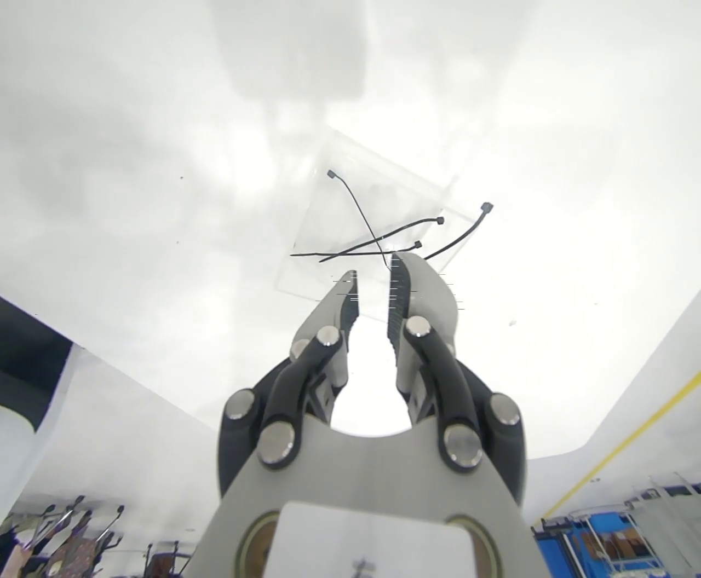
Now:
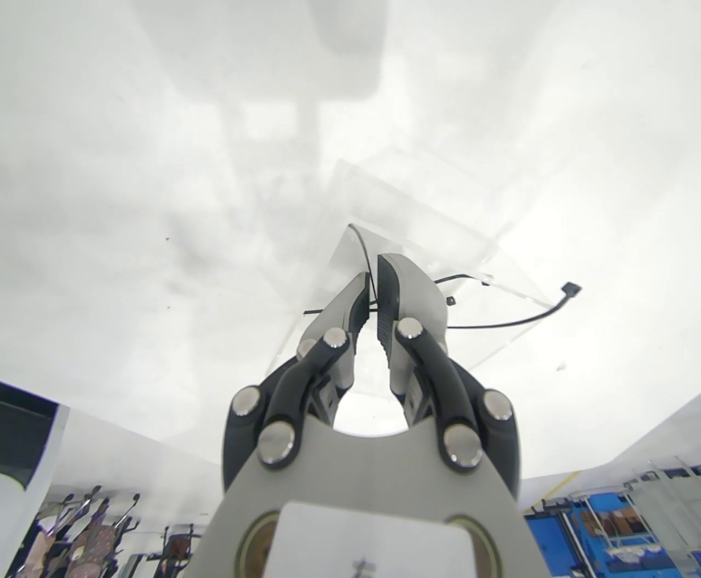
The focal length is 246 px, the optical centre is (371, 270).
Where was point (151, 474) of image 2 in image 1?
[138, 484]
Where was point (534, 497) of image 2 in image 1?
[534, 515]
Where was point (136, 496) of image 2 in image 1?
[120, 508]
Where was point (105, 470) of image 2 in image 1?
[91, 478]
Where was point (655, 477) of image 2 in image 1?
[656, 495]
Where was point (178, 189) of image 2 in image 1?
[197, 132]
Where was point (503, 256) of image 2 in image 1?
[458, 205]
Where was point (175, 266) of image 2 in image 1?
[189, 204]
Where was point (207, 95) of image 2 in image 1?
[225, 56]
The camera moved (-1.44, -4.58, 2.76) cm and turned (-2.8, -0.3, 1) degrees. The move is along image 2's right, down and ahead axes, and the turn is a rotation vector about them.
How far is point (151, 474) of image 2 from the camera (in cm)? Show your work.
In image 1: (138, 484)
Lens distortion: small
Without the rotation = (138, 484) rotated by (2.8, 0.3, -1) degrees = (153, 467)
Disparity in y = 467 - 474 = -7 px, too small to triangulate
Depth ≈ 240.7 cm
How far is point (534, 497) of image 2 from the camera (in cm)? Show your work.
In image 1: (534, 515)
Lens distortion: small
Without the rotation = (534, 515) rotated by (2.8, 0.3, -1) degrees = (532, 490)
Disparity in y = 490 - 497 = -7 px, too small to triangulate
Depth ≈ 393.6 cm
